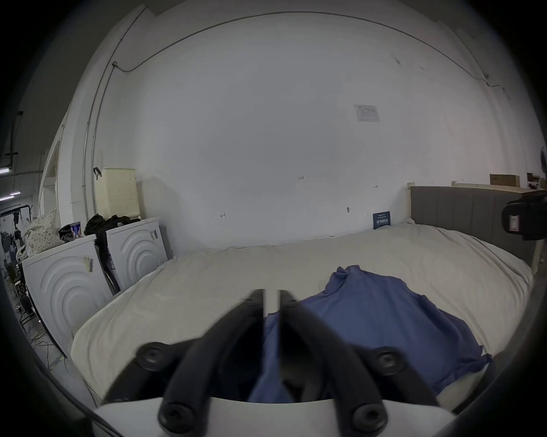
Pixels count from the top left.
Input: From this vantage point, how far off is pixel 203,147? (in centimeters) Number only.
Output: 117.3
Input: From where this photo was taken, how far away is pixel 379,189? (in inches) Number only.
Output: 44.4
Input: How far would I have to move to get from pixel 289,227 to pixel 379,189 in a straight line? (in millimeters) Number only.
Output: 802
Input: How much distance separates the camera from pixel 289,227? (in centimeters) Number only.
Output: 122.4
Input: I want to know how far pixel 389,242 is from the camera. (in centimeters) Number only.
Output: 79.7
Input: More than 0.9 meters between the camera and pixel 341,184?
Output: Yes.
